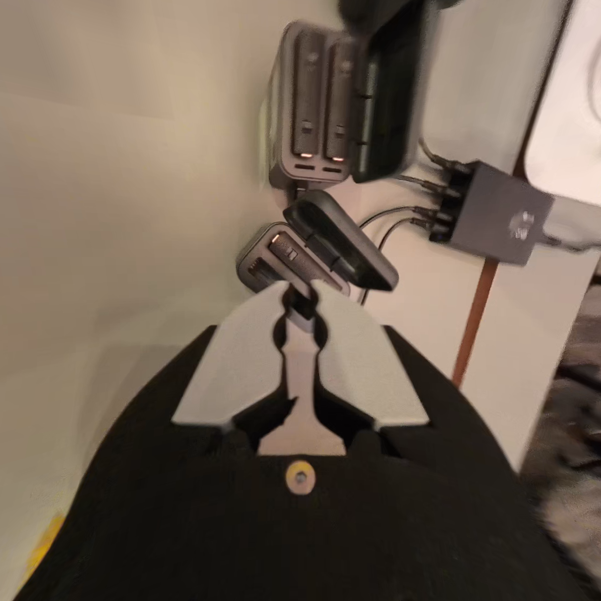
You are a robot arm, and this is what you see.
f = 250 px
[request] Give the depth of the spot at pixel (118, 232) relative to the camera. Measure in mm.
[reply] 179 millimeters
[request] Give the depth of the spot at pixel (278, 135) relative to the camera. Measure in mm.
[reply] 149 millimeters
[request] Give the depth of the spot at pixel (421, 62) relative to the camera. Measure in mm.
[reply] 114 millimeters
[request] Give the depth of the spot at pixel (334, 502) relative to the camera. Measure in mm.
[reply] 46 millimeters
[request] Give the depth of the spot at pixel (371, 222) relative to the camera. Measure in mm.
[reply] 224 millimeters
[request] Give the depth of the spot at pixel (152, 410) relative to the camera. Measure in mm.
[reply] 66 millimeters
